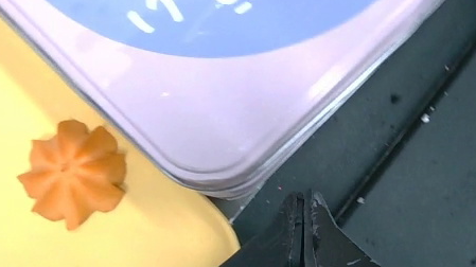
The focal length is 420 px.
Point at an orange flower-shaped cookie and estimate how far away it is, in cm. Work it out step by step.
Pixel: (75, 177)
Edge pixels: (28, 194), (116, 150)
Size in pixels = sqrt((116 - 28)^2 + (194 - 150)^2) = 98 px
Real size ≈ 4.0 cm
Depth = focal length * real size / size in pixels = 420 * 4.0 / 98 = 17.1 cm
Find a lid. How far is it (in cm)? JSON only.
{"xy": [216, 20], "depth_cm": 13.3}
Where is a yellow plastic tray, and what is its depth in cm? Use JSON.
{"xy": [164, 227], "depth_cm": 18.0}
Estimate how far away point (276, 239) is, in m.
0.098
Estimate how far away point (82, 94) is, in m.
0.131
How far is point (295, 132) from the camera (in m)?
0.130
